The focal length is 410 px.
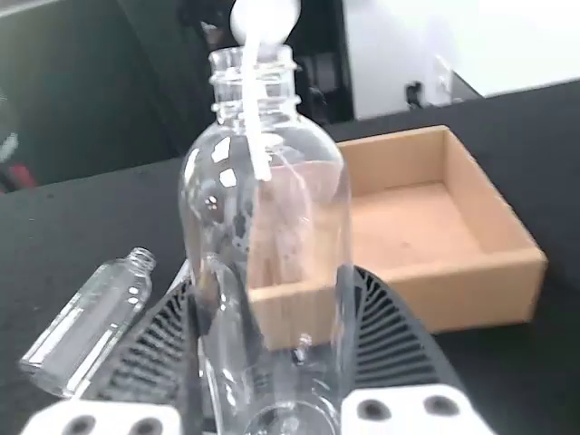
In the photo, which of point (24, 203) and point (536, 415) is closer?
point (536, 415)

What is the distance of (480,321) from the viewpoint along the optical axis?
0.767ft

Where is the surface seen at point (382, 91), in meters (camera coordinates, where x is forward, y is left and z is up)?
(1.648, -0.390, 0.486)

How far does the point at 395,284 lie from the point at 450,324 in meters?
0.049

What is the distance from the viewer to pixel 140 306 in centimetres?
30.2

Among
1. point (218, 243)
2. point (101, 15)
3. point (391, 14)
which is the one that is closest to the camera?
point (218, 243)

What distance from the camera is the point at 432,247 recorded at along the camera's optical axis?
296 millimetres

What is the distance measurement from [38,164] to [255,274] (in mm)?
844

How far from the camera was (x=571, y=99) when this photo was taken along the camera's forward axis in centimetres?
39.9

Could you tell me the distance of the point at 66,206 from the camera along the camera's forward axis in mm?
461

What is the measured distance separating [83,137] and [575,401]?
79.2 centimetres

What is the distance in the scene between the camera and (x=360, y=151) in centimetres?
33.8

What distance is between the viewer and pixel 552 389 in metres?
0.201

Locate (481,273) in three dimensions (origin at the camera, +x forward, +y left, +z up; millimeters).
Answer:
(212, -101, -31)

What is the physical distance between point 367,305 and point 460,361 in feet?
0.485

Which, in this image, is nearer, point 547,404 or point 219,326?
point 219,326

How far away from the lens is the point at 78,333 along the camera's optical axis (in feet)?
0.855

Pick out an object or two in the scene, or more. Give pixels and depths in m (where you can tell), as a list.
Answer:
- brown cardboard box (471, 273): 0.212 m
- clear plastic bottle (267, 236)
